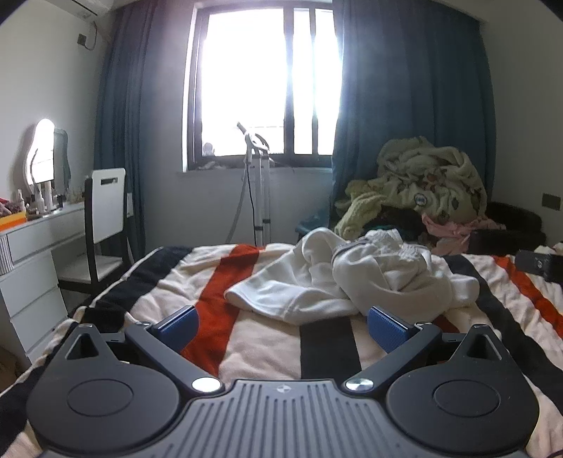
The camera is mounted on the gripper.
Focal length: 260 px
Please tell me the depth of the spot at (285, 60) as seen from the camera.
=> ~166 cm.
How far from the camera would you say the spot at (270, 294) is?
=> ~50 cm.
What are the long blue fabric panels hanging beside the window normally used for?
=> They are curtains, used to block light and give privacy.
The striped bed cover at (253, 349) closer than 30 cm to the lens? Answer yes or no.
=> No.
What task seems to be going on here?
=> The gripper seems to be about to handle the crumpled blanket on the bed, perhaps to tidy it.
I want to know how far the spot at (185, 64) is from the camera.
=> ~158 cm.
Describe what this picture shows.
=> A gripper's two dark jaws face a bed with a striped cover and a crumpled pale blanket, in a bedroom with a bright window, blue curtains and a white chair.
